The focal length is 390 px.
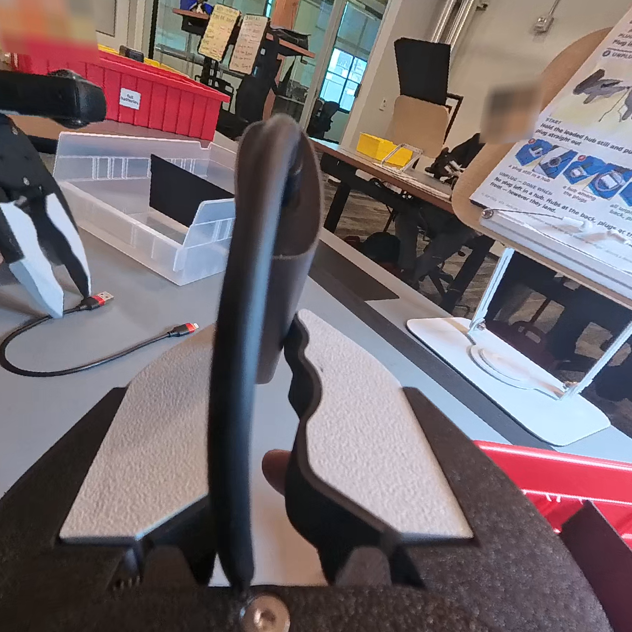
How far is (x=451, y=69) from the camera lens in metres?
5.01

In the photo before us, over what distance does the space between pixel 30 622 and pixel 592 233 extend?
0.51 meters

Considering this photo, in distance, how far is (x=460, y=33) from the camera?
188.80 inches

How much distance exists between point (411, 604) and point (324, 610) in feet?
0.04

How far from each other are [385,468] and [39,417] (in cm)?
24.9

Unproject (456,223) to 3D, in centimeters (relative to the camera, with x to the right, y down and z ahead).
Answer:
(61.5, -40.0, 193.3)

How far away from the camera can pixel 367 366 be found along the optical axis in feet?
0.34

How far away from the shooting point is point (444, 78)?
6.297 feet

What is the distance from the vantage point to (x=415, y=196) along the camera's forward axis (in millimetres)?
2008

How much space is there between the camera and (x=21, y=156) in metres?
0.29

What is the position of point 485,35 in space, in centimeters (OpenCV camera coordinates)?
(174.2, -295.8, 475.4)

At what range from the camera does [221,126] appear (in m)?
3.71

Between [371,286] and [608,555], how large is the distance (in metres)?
0.46

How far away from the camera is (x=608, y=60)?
47.7 centimetres

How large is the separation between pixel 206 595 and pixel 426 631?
2.8 cm

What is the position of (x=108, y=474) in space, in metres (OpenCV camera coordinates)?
(-0.039, 0.030, 0.066)

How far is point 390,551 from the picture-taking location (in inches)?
2.42

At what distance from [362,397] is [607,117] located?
1.669ft
